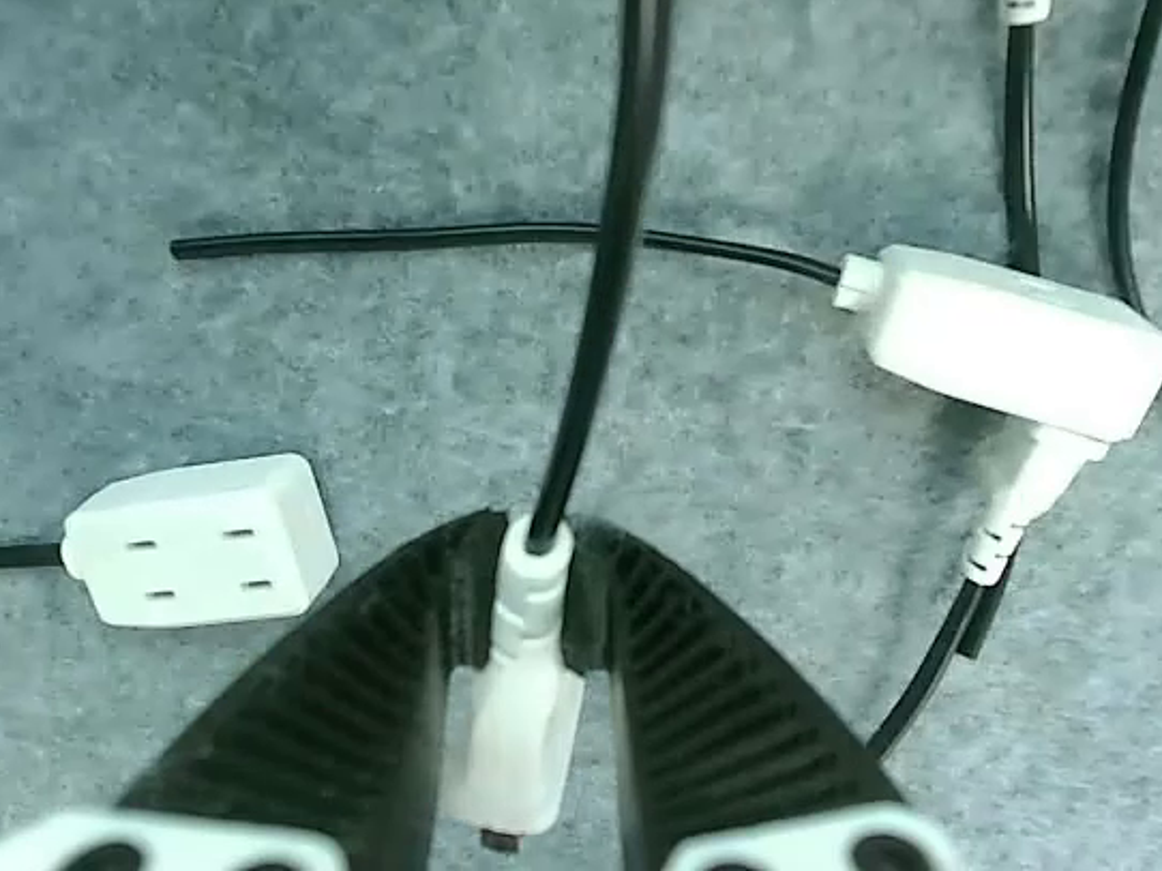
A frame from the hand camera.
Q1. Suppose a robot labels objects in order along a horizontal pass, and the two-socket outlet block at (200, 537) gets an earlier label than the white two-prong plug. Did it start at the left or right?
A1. left

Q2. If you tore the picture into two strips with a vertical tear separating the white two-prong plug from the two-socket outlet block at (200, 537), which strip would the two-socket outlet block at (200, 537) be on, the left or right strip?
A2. left

